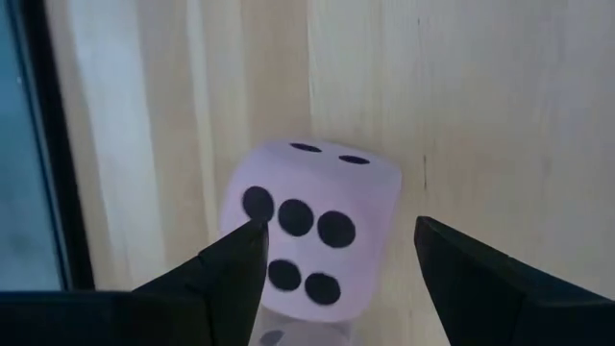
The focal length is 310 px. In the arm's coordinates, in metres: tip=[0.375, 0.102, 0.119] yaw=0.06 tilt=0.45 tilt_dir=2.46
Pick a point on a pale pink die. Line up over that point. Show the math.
Pale pink die: at (309, 229)
Spot straight below the gripper: (356, 214)
Error right in the image ≈ -0.023 m
Error up in the image ≈ -0.008 m
Image right, in the arm's axes = (cos(yaw), sin(yaw)) = (cos(0.06), sin(0.06)) = (0.998, 0.060)
Image up, in the arm's axes = (-sin(yaw), cos(yaw)) = (-0.060, 0.998)
Move = error right * image right + error up * image up = -0.023 * (0.998, 0.060) + (-0.008) * (-0.060, 0.998) = (-0.022, -0.009) m
Goal = tip + move = (0.375, 0.102) + (-0.022, -0.009) = (0.353, 0.093) m
Distance to move = sqrt((-0.022)^2 + (-0.009)^2) = 0.024 m
Lined up before moving (within 0.02 m)? 0.024 >= 0.02, so no
